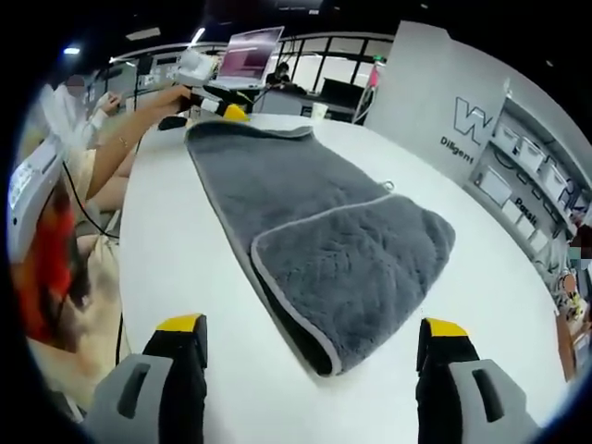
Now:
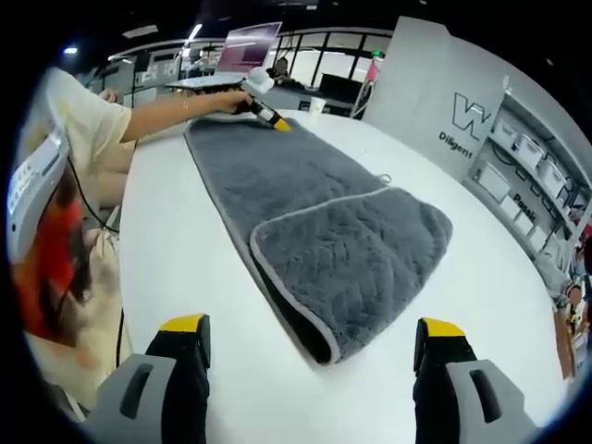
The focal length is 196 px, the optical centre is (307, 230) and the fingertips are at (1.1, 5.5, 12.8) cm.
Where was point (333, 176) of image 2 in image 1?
[335, 183]
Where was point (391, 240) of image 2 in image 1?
[394, 250]
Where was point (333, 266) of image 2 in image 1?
[335, 277]
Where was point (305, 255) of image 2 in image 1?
[307, 266]
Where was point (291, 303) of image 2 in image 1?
[292, 315]
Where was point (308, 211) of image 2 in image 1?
[310, 220]
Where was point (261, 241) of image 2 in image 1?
[262, 252]
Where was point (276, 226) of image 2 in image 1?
[277, 235]
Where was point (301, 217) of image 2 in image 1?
[303, 227]
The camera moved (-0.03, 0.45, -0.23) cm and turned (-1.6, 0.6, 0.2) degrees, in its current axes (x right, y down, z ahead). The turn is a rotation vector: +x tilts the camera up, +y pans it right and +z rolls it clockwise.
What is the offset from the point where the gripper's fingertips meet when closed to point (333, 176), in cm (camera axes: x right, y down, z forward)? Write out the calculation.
Match in image 1: (335, 183)
Lens distortion: small
Corrected for the turn = (335, 183) rotated by (1.6, -0.6, -0.2) degrees = (333, 177)
Disparity in y = 177 − 176 = 1 px, too small to triangulate
Estimated depth ≈ 33.6 cm
Right of the camera ≈ 4.7 cm
Down from the camera ≈ -9.7 cm
From the fingertips = (right, down, depth) − fingertips = (4.7, -9.7, 33.6) − (1.1, 5.5, 12.8) = (3.6, -15.2, 20.8) cm
Between the fingers? no
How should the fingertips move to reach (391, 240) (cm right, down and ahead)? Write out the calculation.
Match in image 1: (394, 250)
Lens distortion: small
Corrected for the turn = (394, 250) rotated by (1.6, -0.6, -0.2) degrees = (391, 244)
Disparity in y = 244 − 240 = 4 px, too small to triangulate
Estimated depth ≈ 23.2 cm
Right of the camera ≈ 10.7 cm
Down from the camera ≈ 1.3 cm
From the fingertips = (right, down, depth) − fingertips = (10.7, 1.3, 23.2) − (1.1, 5.5, 12.8) = (9.6, -4.2, 10.4) cm
Between the fingers? no
